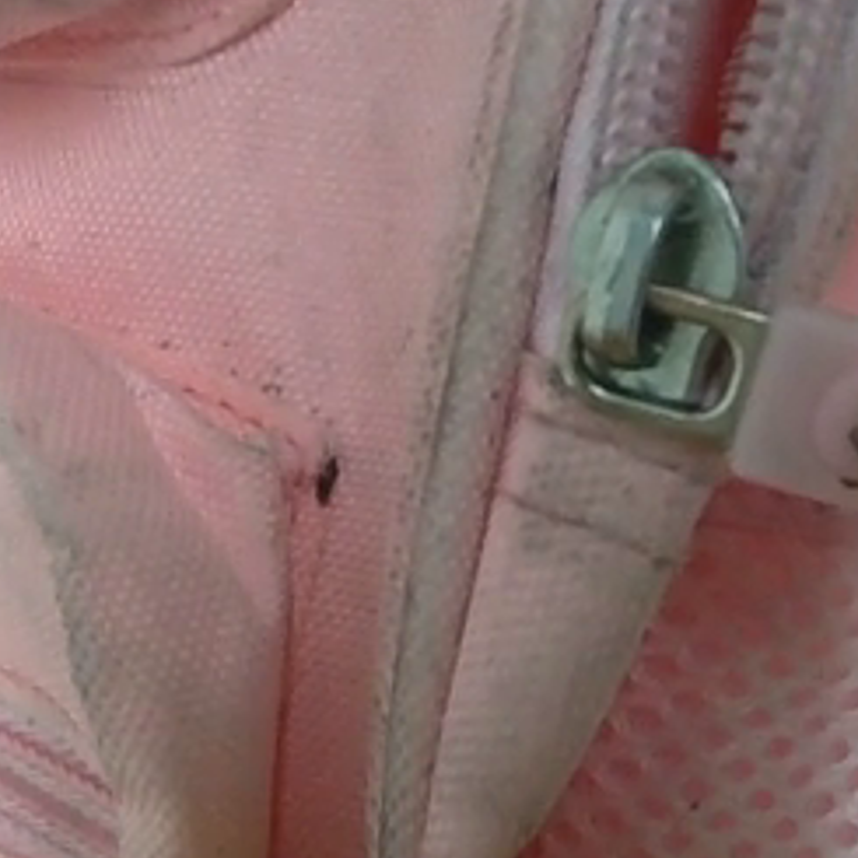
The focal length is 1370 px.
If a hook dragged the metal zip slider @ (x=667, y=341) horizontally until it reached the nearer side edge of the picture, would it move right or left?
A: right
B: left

A

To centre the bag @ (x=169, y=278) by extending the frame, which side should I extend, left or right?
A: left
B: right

A

